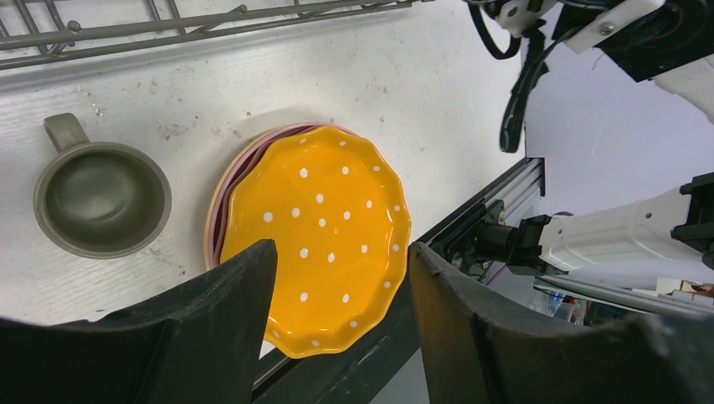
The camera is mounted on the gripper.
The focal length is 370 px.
Trimming the image upward from its lower edge, which of the handle at (63, 126) or the grey-green cup at (103, 189) is the last to be trimmed off?

The handle

From the camera's view, if a tape measure were pulled out from the gripper to reach the handle at (63, 126), which way would it extend, right or left?

Left

Facing the lens head-on, would the handle at (63, 126) be off to your right or left?

Right

